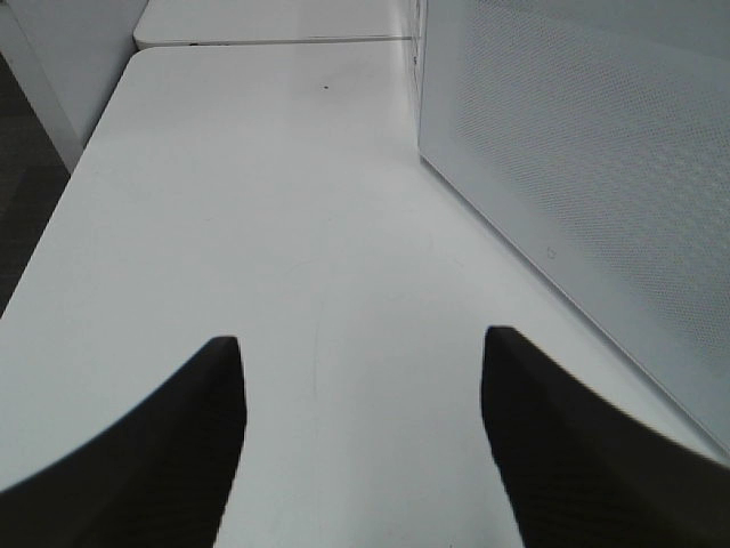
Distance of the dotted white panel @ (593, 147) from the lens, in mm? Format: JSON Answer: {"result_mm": 335}
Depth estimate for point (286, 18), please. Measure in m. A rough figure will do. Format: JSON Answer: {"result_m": 0.75}
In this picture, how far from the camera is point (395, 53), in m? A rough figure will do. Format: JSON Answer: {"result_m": 0.67}
